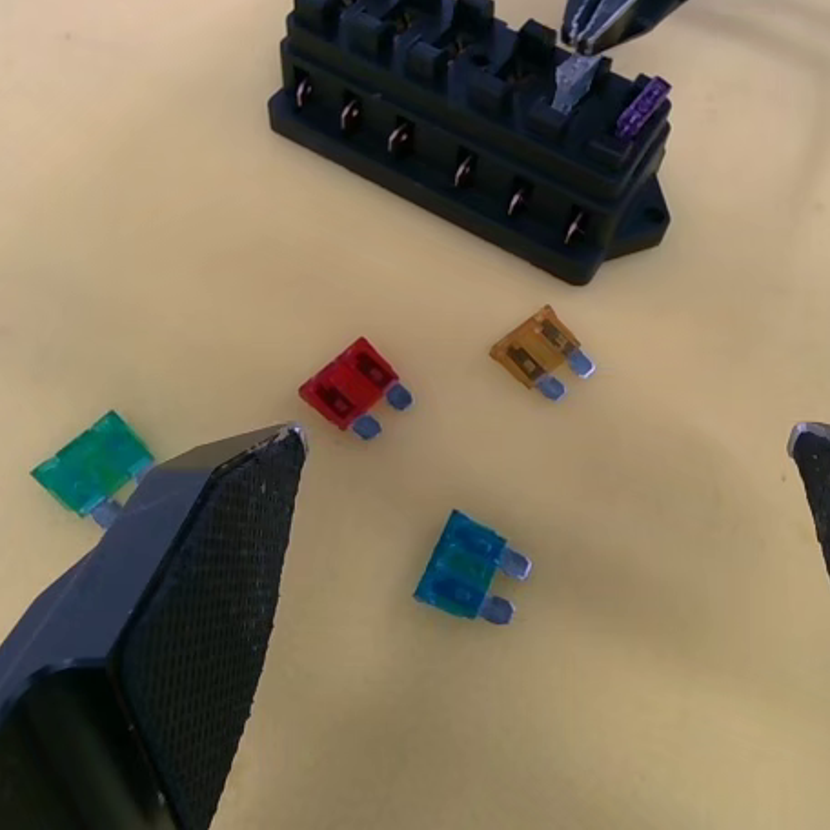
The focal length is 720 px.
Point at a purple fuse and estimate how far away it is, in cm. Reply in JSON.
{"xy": [639, 106], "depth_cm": 15.9}
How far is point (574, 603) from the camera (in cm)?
13.8
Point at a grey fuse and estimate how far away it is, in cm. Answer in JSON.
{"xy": [574, 84], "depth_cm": 16.2}
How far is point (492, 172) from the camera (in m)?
0.172
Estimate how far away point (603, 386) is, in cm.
16.6
